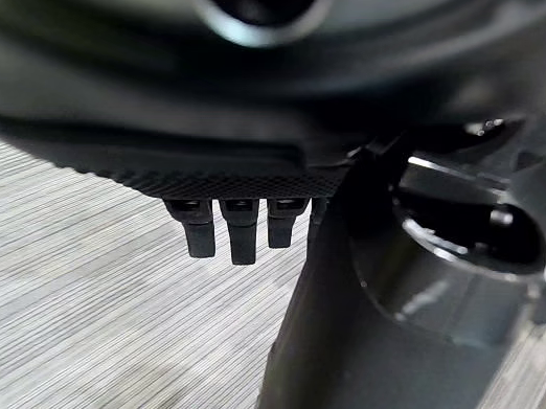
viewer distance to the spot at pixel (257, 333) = 607mm
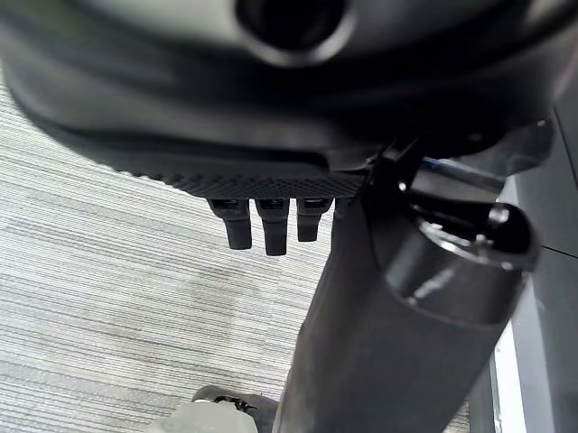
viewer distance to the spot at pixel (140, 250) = 586mm
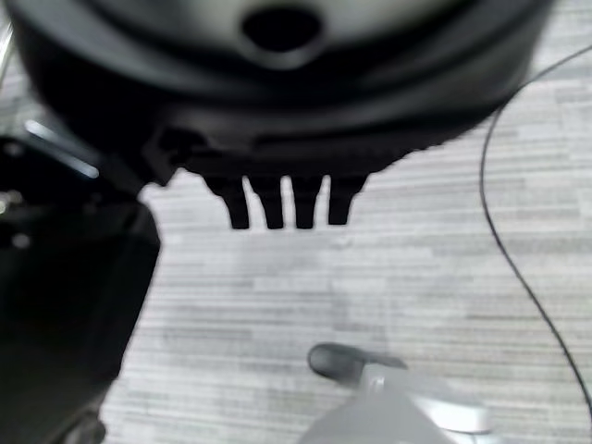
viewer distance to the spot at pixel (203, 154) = 71mm
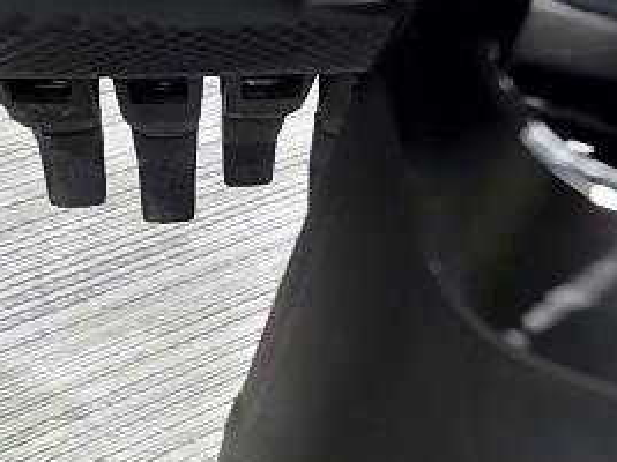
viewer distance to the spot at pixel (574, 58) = 71mm
